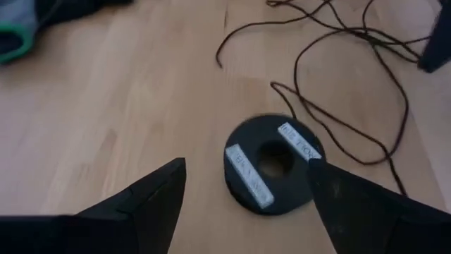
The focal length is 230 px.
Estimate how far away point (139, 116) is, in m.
0.210
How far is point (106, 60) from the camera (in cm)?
24.4
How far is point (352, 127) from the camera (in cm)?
20.0
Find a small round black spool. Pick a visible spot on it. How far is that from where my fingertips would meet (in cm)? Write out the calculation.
Where the fingertips would meet: pixel (248, 169), depth ≈ 11.0 cm
Small round black spool: pixel (263, 144), depth ≈ 16.2 cm
Forward = object depth - fingertip depth = 16.2 - 11.0 = 5.2 cm
Right of the fingertips ≈ 1.6 cm
Down from the fingertips ≈ -0.8 cm
Total distance = sqrt(forward^2 + right^2 + down^2) = sqrt(5.2^2 + 1.6^2 + (-0.8)^2) = 5.5 cm
